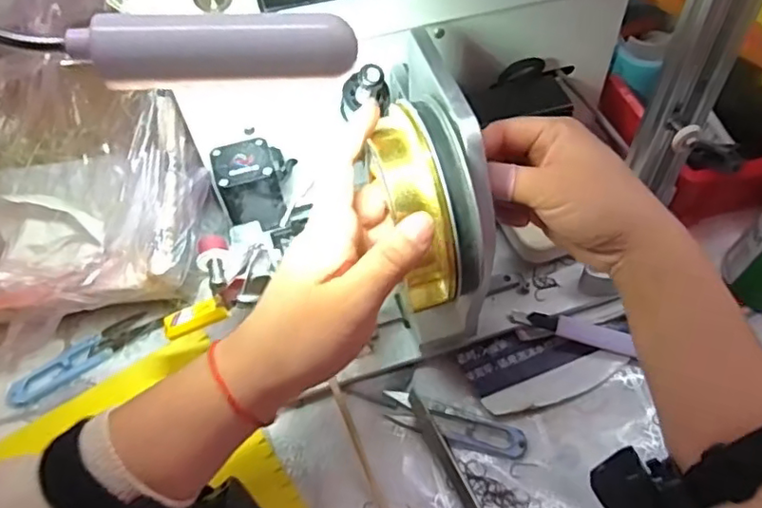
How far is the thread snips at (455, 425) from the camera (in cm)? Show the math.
Edge pixels: (383, 394), (527, 442)
Actual size ≈ 10.6 cm
Size in the image = √((527 - 383)² + (442 - 394)²) = 152 px
Focal length ≈ 600 px
Distance from the camera = focal length × actual size / size in the image = 600 × 10.6 / 152 = 41.8 cm
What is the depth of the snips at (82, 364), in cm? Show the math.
Edge pixels: (10, 407), (158, 318)
Actual size ≈ 13.0 cm
Size in the image = √((158 - 10)² + (407 - 318)²) = 173 px
Distance from the camera = focal length × actual size / size in the image = 600 × 13.0 / 173 = 45.1 cm
